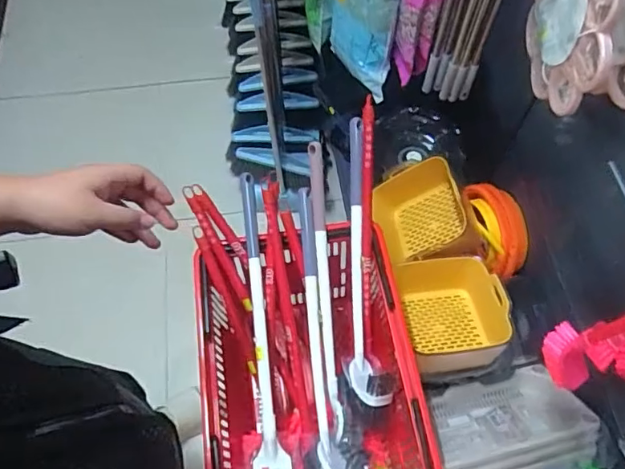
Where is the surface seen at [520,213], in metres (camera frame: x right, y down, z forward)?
(0.504, -0.052, 1.240)

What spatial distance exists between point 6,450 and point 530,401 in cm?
108.9

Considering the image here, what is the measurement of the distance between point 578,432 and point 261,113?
3.890ft

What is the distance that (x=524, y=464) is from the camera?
0.991 metres

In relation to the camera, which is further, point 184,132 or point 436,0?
point 184,132

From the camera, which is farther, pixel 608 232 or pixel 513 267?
pixel 513 267

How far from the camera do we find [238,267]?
91.5cm

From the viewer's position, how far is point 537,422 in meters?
1.074

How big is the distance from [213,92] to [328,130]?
65.8cm

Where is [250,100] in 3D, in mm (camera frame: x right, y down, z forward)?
(-188, -411, 1617)

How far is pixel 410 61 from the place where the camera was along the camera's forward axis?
1272 millimetres

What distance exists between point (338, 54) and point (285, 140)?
0.347 metres

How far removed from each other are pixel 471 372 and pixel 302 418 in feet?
1.247

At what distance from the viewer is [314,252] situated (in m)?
0.898

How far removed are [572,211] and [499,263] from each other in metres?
0.206

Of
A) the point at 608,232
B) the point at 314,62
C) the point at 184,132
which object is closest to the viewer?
the point at 608,232

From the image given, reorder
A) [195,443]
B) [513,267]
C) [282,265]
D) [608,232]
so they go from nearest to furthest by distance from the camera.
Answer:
1. [282,265]
2. [608,232]
3. [513,267]
4. [195,443]

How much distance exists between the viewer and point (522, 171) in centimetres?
124.9

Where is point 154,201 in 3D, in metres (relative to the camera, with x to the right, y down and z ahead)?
(-0.163, -0.035, 0.554)

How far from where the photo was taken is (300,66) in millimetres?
1698

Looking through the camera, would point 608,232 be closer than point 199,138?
Yes

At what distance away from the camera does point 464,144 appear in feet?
4.408

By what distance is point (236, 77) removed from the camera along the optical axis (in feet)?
5.537
